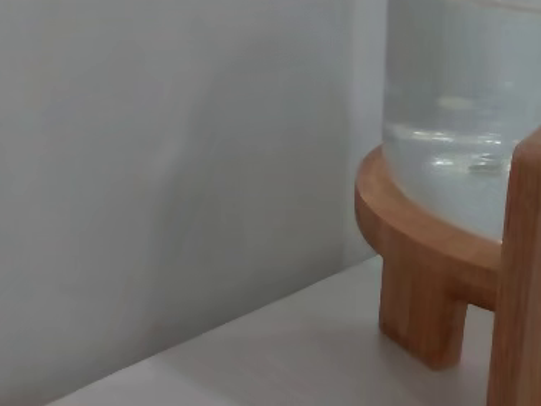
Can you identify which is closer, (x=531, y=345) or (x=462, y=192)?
(x=531, y=345)

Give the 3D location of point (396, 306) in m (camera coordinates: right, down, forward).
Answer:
(0.054, 0.044, 0.370)

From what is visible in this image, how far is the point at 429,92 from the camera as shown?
23.4 cm

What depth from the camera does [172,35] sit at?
34.1cm

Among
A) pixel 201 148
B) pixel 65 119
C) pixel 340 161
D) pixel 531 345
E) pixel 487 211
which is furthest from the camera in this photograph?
pixel 340 161

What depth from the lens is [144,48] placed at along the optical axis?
334mm

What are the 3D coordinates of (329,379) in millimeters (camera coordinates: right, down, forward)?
(24, 72, 350)

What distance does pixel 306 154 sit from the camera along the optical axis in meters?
0.411

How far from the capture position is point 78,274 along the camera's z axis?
343 millimetres

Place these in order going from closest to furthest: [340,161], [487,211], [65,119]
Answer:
1. [487,211]
2. [65,119]
3. [340,161]

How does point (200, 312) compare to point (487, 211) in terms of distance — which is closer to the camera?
point (487, 211)

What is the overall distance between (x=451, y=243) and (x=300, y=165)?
0.189 meters

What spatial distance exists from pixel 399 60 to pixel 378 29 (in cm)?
17.5

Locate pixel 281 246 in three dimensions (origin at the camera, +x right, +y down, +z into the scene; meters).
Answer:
(0.005, 0.021, 0.416)

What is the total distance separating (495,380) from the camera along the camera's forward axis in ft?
0.643

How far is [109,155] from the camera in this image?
33.8 cm

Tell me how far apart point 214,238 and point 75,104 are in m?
0.094

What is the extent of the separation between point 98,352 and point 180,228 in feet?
0.200

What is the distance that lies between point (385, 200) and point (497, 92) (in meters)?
0.053

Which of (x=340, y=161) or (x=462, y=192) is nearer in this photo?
(x=462, y=192)

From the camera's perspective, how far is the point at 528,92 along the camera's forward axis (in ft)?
0.699

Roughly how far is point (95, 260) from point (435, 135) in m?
0.164

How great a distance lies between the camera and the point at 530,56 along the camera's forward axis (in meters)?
0.210
